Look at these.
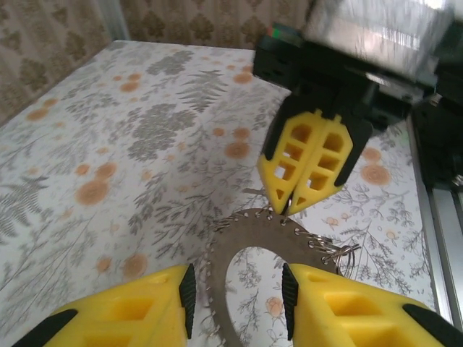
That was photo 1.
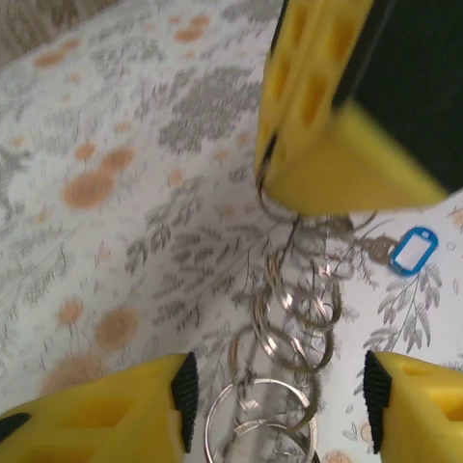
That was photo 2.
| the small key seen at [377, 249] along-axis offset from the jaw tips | 7 in |
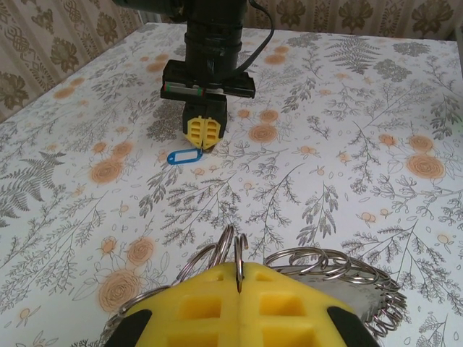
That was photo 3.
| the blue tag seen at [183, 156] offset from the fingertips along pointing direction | 11 in |
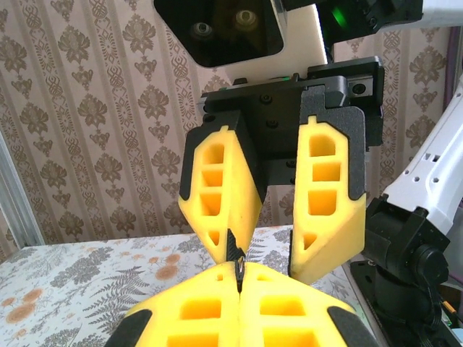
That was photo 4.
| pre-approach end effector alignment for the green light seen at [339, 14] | 3 in right / 3 in up |
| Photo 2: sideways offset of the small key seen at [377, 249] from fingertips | 3 in right |
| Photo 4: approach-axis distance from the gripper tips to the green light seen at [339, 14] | 6 in |
